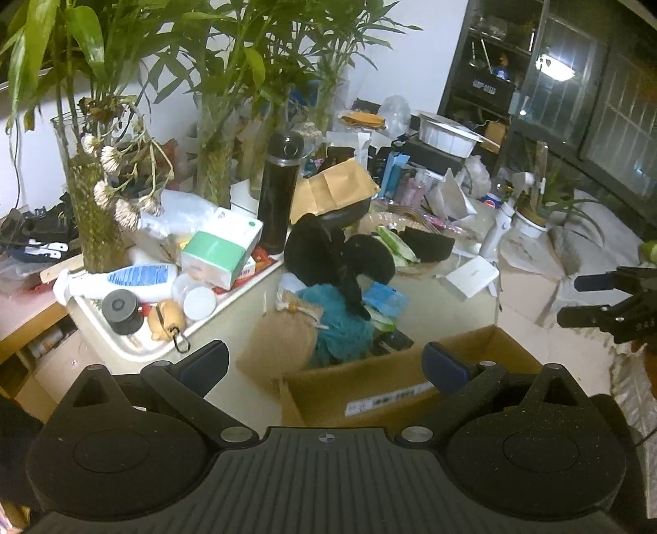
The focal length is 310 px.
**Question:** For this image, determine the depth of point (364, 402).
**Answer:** 26.8 cm from the camera.

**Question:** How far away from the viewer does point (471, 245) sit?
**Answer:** About 80.9 cm.

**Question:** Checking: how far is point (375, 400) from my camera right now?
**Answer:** Maybe 27.4 cm.

